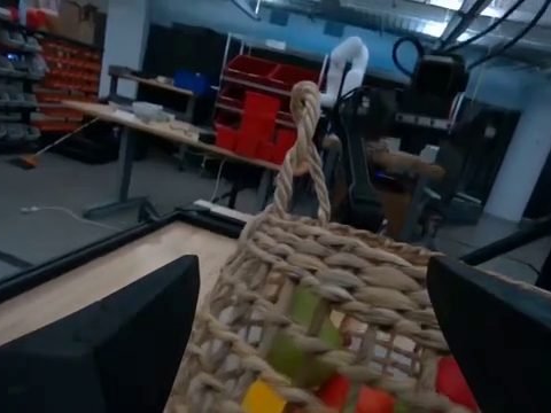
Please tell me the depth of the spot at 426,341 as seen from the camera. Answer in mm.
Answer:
138
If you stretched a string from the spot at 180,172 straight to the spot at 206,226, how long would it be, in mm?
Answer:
3909
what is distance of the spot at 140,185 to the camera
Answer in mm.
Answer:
3708
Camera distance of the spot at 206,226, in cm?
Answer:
81.5
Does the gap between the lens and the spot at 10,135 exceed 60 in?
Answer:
Yes
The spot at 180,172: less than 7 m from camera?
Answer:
Yes
